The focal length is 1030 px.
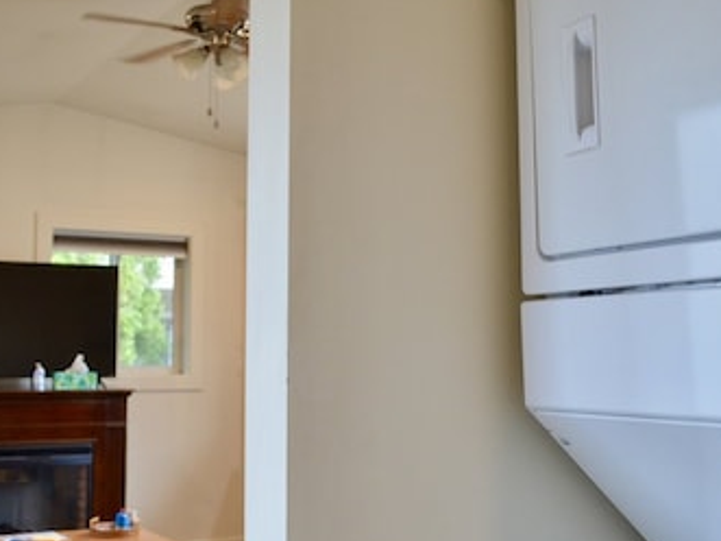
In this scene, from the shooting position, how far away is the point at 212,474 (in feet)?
21.1

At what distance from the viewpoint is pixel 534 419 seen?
1294 mm

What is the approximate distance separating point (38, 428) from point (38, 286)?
30.9 inches

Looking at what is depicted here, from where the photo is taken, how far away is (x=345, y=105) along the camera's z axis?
3.91 ft

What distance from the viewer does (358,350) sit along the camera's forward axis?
1.18 metres

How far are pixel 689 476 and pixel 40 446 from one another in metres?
4.95

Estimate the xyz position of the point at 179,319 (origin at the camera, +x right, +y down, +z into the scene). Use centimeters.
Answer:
(-115, 31, 655)

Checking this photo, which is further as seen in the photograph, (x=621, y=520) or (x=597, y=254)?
(x=621, y=520)

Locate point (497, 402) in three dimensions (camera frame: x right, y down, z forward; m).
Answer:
(0.17, 0.16, 1.28)

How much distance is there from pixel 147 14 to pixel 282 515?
3874 millimetres

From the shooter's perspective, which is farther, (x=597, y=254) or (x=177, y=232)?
(x=177, y=232)

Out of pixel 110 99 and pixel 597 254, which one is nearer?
pixel 597 254

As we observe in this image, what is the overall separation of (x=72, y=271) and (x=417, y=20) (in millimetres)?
4911

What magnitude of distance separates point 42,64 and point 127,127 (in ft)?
4.10

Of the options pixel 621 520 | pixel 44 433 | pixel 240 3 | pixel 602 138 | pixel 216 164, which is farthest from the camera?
pixel 216 164

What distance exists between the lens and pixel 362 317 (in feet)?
3.89

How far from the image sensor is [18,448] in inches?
216

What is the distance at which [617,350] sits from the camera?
109 cm

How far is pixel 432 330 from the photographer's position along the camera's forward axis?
1239 millimetres

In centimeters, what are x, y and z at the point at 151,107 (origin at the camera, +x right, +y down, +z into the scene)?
(-121, -93, 599)

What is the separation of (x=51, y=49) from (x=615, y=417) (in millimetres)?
4302

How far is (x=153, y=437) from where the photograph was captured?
6273 mm

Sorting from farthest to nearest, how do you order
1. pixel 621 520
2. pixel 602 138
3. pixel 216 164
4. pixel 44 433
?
pixel 216 164
pixel 44 433
pixel 621 520
pixel 602 138
